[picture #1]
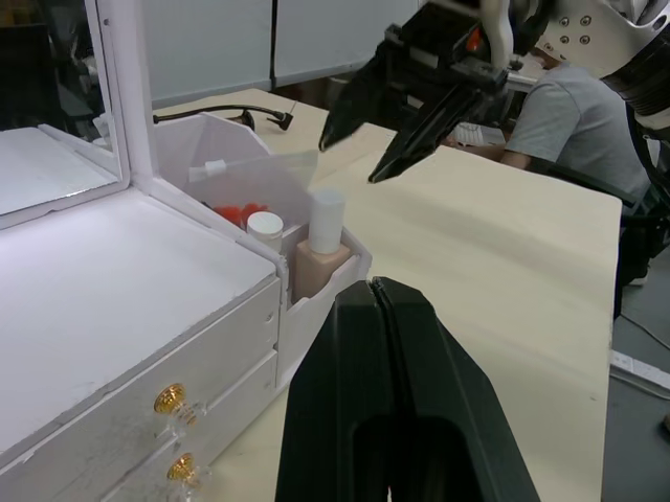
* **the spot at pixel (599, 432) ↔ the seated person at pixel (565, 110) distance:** 84 cm
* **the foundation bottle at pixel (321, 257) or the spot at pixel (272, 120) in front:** the foundation bottle at pixel (321, 257)
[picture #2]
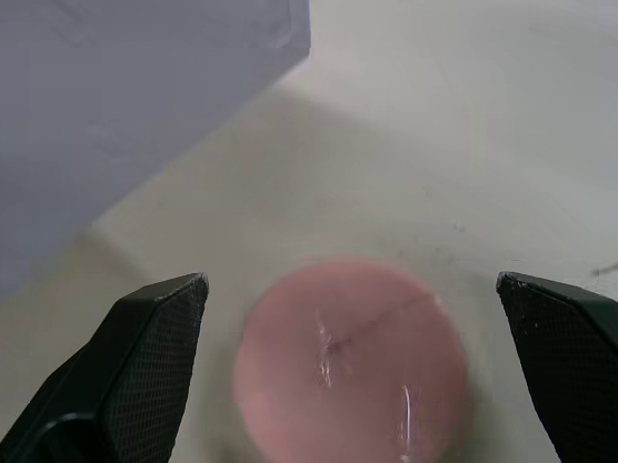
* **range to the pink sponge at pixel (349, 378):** 10 cm
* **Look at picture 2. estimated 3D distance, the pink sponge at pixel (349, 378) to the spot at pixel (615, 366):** 5 cm
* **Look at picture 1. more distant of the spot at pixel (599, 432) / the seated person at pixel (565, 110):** the seated person at pixel (565, 110)
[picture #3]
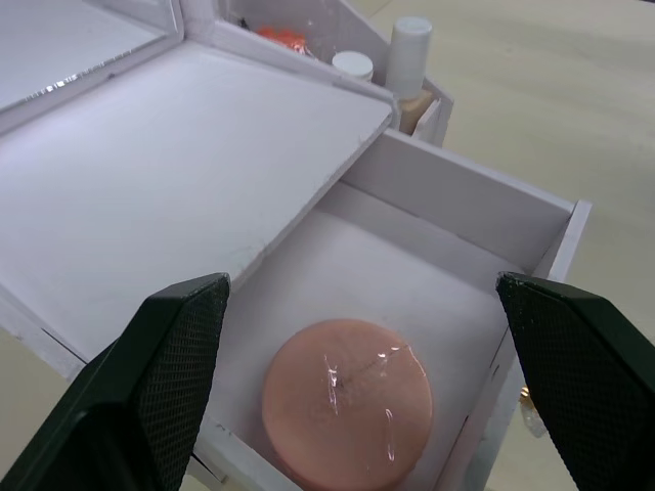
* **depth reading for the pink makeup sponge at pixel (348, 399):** 12 cm
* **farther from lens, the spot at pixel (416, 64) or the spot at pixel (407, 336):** the spot at pixel (416, 64)
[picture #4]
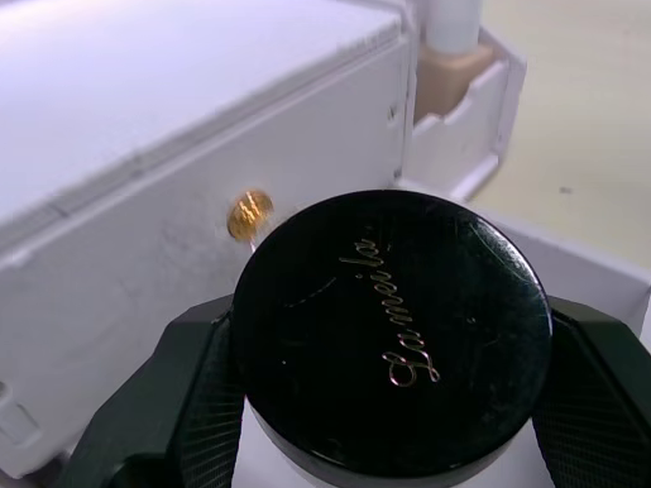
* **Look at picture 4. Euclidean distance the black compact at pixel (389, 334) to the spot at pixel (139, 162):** 6 cm
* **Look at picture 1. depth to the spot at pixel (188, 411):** 18 cm
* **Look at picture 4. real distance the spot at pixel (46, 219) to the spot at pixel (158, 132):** 3 cm
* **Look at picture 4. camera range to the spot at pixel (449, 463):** 7 cm
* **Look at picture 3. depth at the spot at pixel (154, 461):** 6 cm
